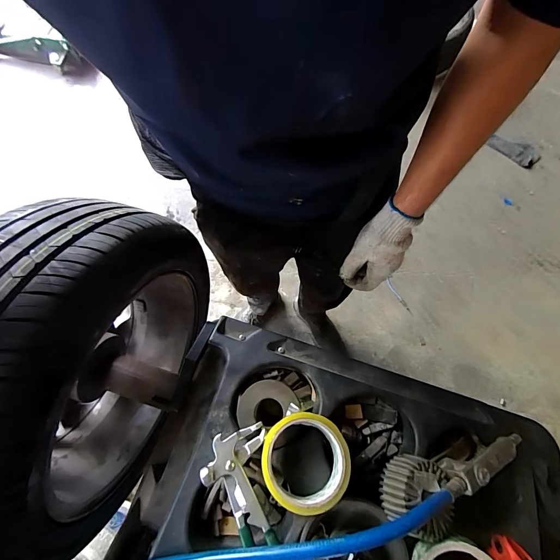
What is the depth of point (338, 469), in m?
0.319
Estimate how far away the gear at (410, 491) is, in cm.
32.2
